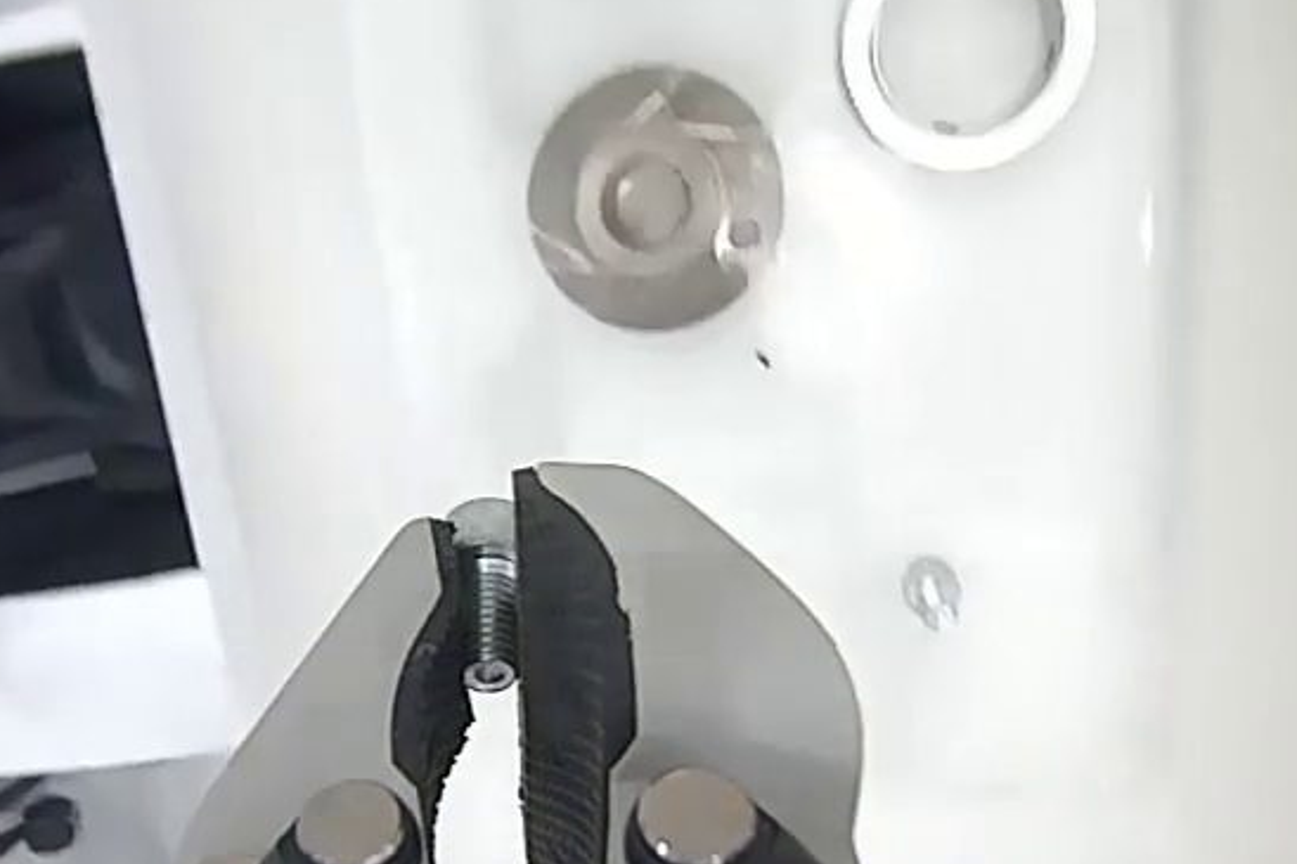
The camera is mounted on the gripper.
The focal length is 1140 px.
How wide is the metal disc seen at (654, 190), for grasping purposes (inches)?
Something like 2.2 inches.

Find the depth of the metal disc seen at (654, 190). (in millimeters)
It's roughly 236 millimeters from the lens.

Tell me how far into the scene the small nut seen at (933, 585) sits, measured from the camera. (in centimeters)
26.8 centimeters.

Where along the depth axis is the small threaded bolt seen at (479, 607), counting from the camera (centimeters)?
Depth: 12.5 centimeters.

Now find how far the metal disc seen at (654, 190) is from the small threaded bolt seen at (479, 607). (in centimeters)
Just about 14.0 centimeters.

